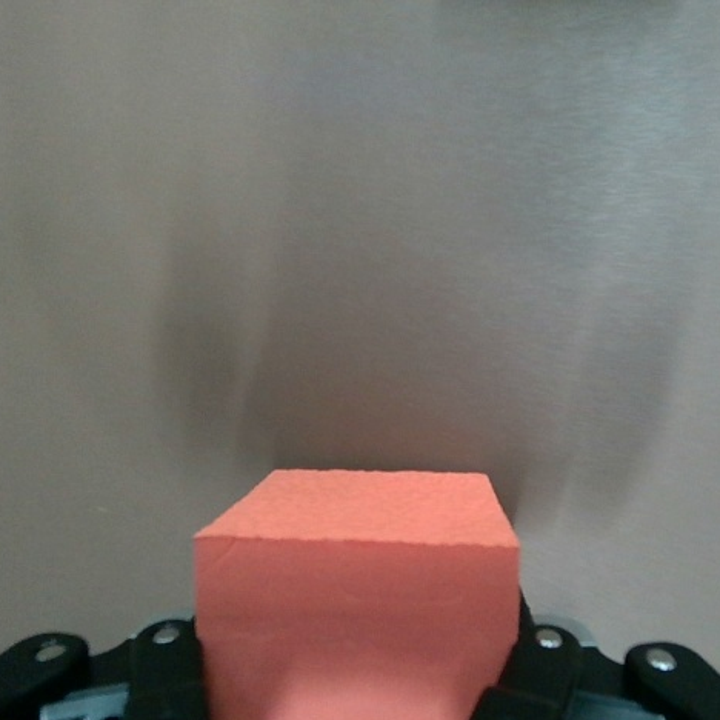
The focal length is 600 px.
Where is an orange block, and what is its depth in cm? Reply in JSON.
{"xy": [357, 593], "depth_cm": 11.0}
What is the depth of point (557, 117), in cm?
16.1
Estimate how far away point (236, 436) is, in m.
0.177
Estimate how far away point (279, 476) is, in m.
0.165
